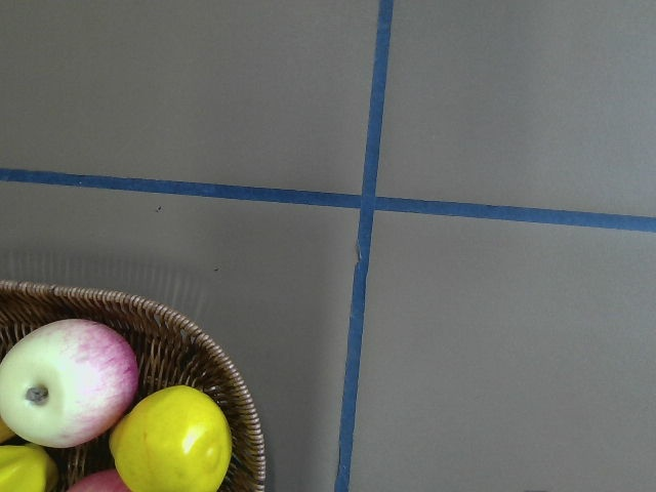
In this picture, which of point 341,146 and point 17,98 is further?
point 17,98

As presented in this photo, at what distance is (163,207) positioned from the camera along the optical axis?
14.19 inches

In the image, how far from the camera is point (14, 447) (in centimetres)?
31.9

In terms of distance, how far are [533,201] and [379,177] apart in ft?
0.360

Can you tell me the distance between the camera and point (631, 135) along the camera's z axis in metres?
0.330

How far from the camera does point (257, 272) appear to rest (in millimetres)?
353

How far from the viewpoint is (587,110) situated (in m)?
0.333

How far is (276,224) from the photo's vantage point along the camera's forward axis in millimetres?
353

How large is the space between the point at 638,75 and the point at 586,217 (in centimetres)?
10.6

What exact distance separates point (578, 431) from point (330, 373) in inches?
7.07

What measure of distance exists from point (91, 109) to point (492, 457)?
15.62 inches

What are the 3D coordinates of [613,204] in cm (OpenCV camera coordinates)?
(19.9, -2.8, 33.1)

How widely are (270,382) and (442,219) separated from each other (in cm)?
17.4

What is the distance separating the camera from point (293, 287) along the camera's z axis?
351 millimetres

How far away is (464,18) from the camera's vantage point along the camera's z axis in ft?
1.120

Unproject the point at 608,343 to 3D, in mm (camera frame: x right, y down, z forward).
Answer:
(196, 70, 332)

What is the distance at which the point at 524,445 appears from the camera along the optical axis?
337 millimetres

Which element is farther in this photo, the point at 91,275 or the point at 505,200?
the point at 91,275

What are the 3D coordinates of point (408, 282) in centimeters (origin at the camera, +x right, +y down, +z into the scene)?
(5.8, 2.8, 34.4)

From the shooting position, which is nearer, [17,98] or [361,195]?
[361,195]

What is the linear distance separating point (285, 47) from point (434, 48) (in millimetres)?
109
